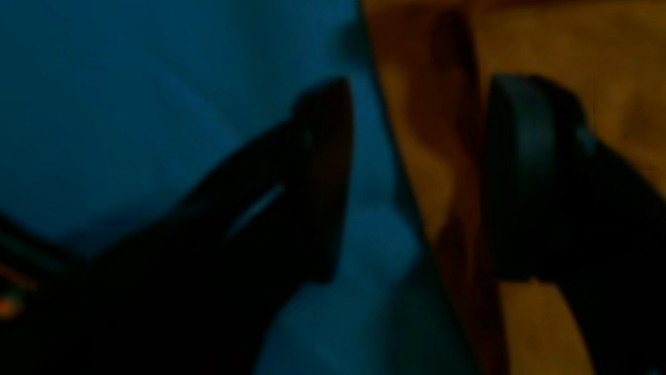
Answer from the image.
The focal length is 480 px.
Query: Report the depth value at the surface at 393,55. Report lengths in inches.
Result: 6.4 in or so.
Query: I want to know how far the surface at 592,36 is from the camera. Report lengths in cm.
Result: 12.6 cm.
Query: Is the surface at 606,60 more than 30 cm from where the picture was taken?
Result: No.
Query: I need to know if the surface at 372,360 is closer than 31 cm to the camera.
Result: Yes.
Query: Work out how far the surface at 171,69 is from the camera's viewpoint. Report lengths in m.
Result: The camera is 0.189 m from the surface at 171,69.
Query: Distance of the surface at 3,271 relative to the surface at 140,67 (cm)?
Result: ~8.5 cm
